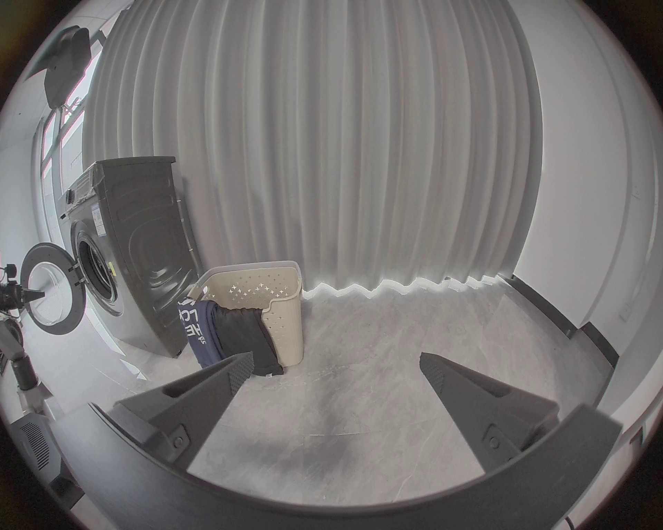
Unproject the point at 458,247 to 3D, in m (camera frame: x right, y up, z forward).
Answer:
(0.823, 0.112, 1.021)

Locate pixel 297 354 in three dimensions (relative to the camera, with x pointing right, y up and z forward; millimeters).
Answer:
(-131, -346, 634)

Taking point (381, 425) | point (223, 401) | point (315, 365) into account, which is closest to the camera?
point (223, 401)

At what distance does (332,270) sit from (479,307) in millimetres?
970

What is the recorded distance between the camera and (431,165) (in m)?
0.76

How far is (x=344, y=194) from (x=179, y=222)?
813 mm

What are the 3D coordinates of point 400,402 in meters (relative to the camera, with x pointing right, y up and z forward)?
(0.239, -0.484, 0.505)

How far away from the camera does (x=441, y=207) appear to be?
3.005 ft

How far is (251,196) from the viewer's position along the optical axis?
2.896 feet

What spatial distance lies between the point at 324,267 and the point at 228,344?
682 millimetres

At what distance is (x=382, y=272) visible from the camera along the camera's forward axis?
106.8 centimetres

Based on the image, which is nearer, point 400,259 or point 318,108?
point 318,108

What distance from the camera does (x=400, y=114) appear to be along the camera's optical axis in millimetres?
677

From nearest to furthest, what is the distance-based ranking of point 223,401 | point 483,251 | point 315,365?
point 223,401 → point 315,365 → point 483,251

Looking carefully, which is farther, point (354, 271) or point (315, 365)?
point (354, 271)

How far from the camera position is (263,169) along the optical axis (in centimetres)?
74.2

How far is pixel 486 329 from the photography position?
754 mm

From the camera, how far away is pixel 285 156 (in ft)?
2.54

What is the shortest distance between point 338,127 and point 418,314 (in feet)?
3.40

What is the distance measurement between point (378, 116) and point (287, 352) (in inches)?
42.69

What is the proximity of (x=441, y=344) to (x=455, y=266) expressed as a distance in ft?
2.04

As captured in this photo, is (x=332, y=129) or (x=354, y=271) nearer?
(x=332, y=129)

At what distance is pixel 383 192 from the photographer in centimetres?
81.7
